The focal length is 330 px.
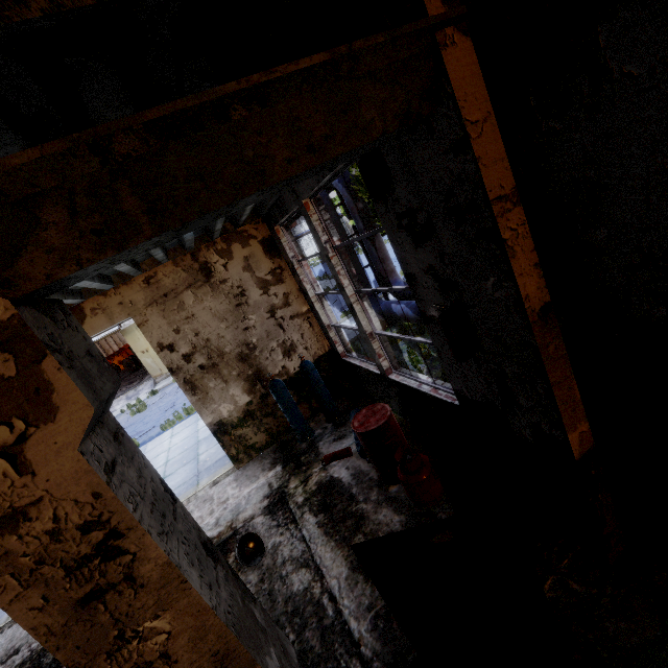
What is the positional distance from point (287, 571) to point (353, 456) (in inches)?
80.1

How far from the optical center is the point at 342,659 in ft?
10.6

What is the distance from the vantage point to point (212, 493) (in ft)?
23.0

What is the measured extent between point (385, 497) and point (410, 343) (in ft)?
17.3

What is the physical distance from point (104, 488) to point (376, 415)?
150 inches

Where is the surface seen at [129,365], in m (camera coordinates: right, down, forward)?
(-19.91, 3.11, 32.59)

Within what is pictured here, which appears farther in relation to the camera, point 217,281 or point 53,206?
point 217,281

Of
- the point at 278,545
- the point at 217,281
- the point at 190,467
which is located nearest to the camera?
the point at 278,545

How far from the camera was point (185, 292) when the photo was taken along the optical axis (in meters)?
6.66

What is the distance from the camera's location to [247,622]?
1.96m

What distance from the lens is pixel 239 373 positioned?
7.21m

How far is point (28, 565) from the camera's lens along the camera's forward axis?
1.36 meters

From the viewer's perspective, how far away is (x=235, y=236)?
22.7 ft

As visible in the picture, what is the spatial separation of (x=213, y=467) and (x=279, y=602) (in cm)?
478

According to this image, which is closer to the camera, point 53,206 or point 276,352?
point 53,206

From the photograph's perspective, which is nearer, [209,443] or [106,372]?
[106,372]

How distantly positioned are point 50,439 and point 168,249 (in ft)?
18.8

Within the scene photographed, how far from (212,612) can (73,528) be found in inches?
31.1

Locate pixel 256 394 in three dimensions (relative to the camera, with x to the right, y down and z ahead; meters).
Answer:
(-1.72, 1.33, 7.39)

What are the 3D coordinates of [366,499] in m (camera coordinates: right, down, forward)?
(0.48, 2.43, 4.91)

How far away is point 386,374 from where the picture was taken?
19.0 ft

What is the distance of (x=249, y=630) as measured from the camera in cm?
192

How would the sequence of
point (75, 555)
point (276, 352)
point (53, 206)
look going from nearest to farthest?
point (53, 206), point (75, 555), point (276, 352)
